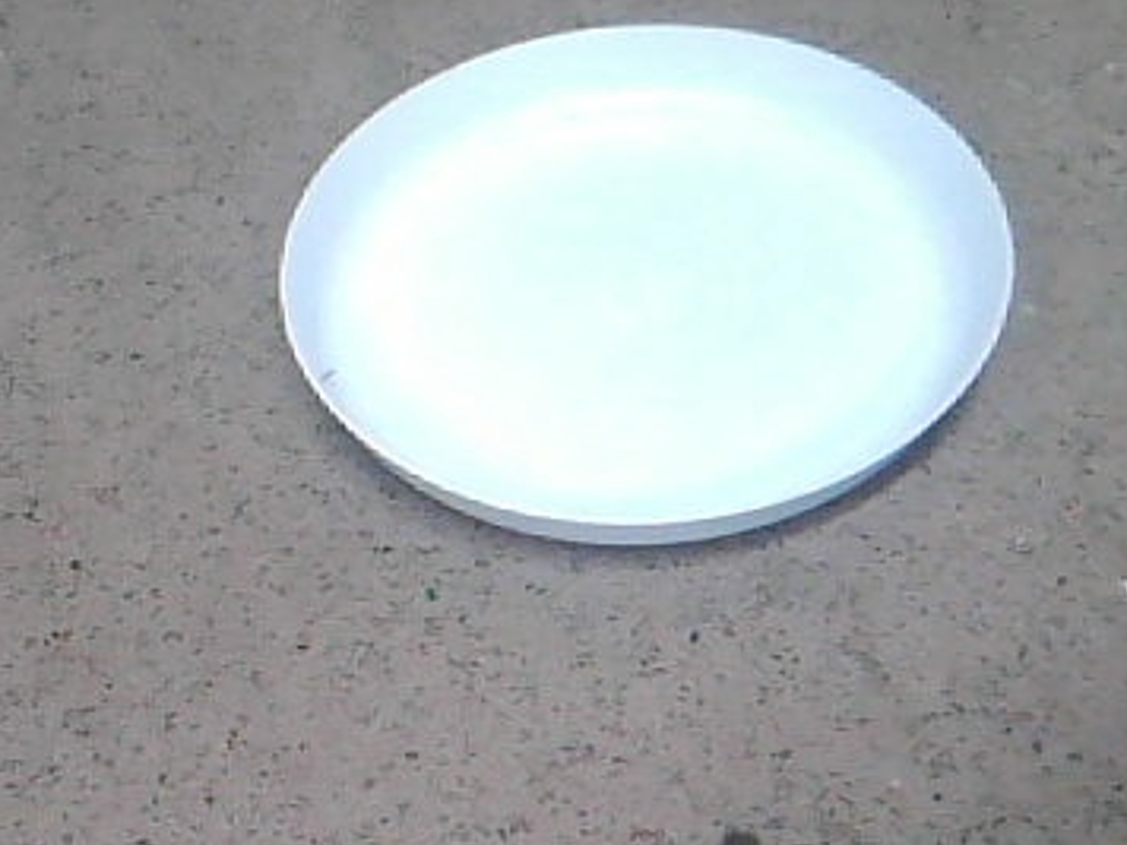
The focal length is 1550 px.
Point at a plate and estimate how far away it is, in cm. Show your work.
Location: (634, 283)
Edges: (283, 284), (1011, 284)
Apparent span = 1011 - 283 = 728 px
Real span ~ 18.1 cm
Depth = focal length * real span / apparent span = 1550 * 18.1 / 728 = 38.5 cm
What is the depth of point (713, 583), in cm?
35.8
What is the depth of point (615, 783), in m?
0.331
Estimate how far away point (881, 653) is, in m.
0.343
